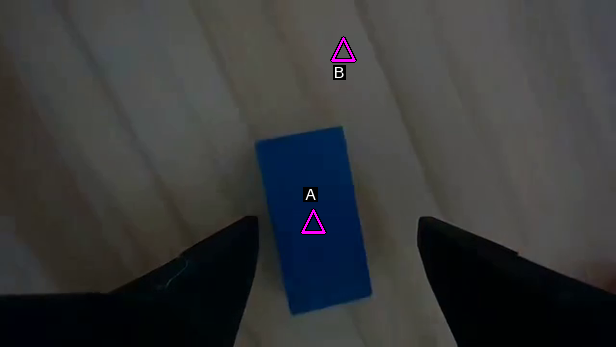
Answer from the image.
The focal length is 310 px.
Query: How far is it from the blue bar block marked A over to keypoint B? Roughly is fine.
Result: About 7cm.
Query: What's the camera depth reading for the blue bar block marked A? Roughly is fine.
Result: About 10cm.
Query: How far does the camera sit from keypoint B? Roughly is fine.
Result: About 12cm.
